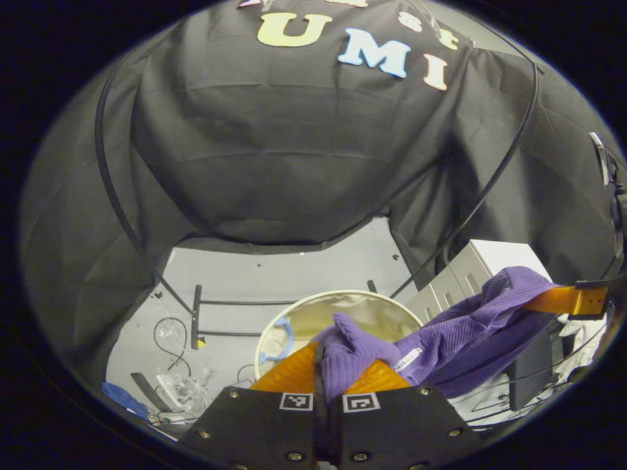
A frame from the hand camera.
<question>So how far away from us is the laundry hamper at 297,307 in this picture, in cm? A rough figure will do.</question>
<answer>40cm</answer>
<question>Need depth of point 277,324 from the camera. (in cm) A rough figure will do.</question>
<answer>35cm</answer>
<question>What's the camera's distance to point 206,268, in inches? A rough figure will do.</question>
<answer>33in</answer>
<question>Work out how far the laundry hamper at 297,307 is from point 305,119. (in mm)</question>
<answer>791mm</answer>
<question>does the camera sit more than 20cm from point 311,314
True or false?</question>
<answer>True</answer>
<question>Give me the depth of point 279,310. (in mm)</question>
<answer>777mm</answer>
